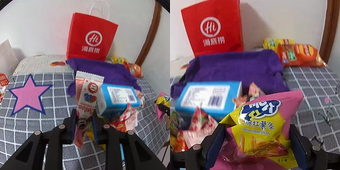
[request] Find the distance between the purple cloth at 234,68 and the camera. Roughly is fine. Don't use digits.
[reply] thirty-nine centimetres
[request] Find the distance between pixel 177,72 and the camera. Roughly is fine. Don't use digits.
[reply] forty-two centimetres
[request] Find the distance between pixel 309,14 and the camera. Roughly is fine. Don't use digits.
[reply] forty-four centimetres
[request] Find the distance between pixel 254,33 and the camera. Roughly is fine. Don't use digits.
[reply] fifty-two centimetres
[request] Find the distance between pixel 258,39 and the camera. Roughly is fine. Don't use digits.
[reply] fifty-four centimetres
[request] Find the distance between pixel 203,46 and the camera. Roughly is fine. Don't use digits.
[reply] forty-two centimetres
